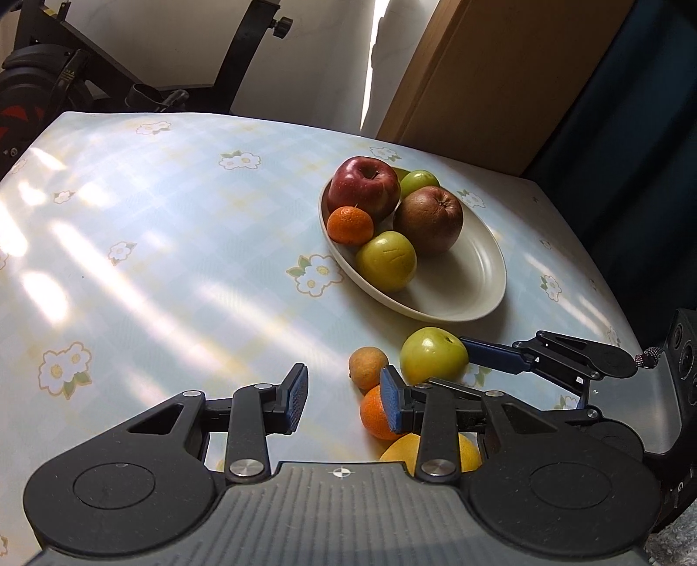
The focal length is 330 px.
Q: Please tell me the depth of pixel <589, 432> as seen from the camera. Use a full sentence.
A: As far as I can tell, pixel <589, 432> is 0.130m from the camera.
Q: please estimate depth for pixel <384, 111>
Use a full sentence.
A: The camera is separated from pixel <384, 111> by 0.521m.
Q: Give the 3D distance separating pixel <444, 40> and pixel <308, 154>. Use a full sentence.
A: As the crow flies, pixel <444, 40> to pixel <308, 154> is 0.268m.
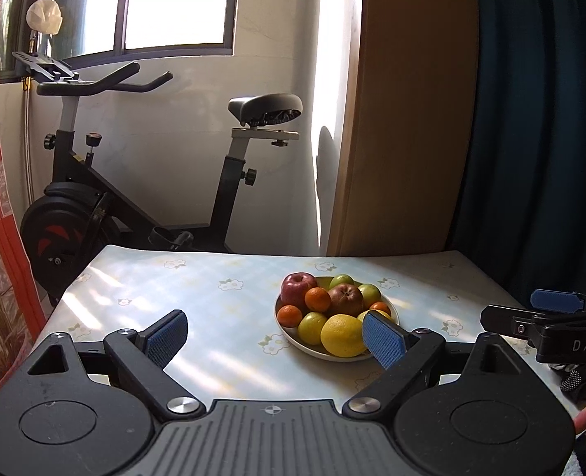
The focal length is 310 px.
Q: Please tell me the depth of pixel <451, 104> as seen from the camera. Use a full sentence.
A: As far as I can tell, pixel <451, 104> is 0.593m from the camera.
Q: please estimate depth for pixel <311, 316>
Use a full sentence.
A: The camera is separated from pixel <311, 316> by 0.411m.
Q: Give the 3D distance separating pixel <311, 316> and pixel <444, 160>. Use a full sentence.
A: As the crow flies, pixel <311, 316> to pixel <444, 160> is 0.507m.
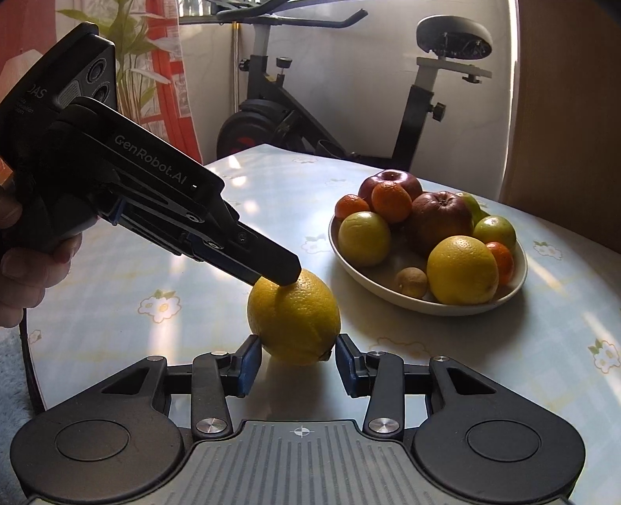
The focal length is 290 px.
Q: Please tell me the depth of pixel <506, 307> as seen from the camera. Use a full sentence.
A: As far as I can tell, pixel <506, 307> is 0.209m from the camera.
Q: please estimate depth for pixel <226, 213>
Use a full sentence.
A: The camera is separated from pixel <226, 213> by 0.119m.
Q: Give the 3D distance separating pixel <491, 403> and pixel <279, 52>. Use a full sentence.
A: As the crow flies, pixel <491, 403> to pixel <279, 52> is 1.404m.
